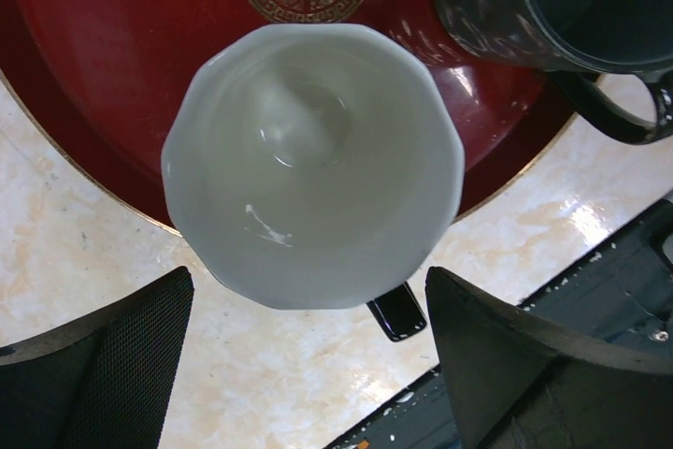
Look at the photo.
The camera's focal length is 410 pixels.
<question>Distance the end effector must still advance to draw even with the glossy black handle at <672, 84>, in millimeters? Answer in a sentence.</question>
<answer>That'd be 45 mm.</answer>
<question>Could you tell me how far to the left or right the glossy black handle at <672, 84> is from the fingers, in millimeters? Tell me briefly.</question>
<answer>About 126 mm to the right, I think.</answer>
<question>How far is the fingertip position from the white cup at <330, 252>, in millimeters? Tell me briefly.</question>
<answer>About 27 mm straight-line.</answer>
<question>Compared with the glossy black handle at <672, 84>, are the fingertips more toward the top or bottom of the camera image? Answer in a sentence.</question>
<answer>The fingertips are nearer the bottom of the camera image than the glossy black handle at <672, 84>.</answer>
